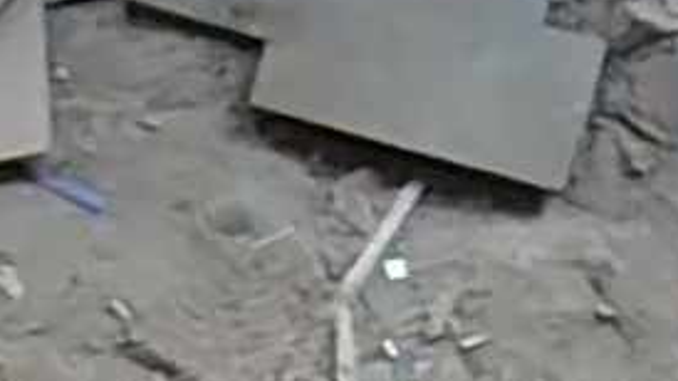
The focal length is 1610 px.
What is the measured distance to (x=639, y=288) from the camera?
5.627 ft

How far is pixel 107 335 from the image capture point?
163.2 cm

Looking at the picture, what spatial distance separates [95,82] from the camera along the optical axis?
5.864 ft

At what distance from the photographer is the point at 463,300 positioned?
169.0 cm

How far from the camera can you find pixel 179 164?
1746 millimetres

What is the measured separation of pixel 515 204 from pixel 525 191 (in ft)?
0.07

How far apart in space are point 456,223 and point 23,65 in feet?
1.67

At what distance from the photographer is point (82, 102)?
177.4 cm

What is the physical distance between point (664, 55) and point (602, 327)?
339mm

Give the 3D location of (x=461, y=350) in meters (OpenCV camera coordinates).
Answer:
(0.127, 0.166, 1.663)

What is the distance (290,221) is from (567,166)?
12.48 inches

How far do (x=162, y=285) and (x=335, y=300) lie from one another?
181 millimetres

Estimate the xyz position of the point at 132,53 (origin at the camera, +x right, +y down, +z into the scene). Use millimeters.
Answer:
(-231, -154, 1807)

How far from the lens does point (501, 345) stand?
1.67m

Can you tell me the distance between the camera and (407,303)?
1.69 metres

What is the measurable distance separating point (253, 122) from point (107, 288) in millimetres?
260

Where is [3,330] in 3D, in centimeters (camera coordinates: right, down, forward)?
(-33.8, 14.1, 163.1)

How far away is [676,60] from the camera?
1.81 meters
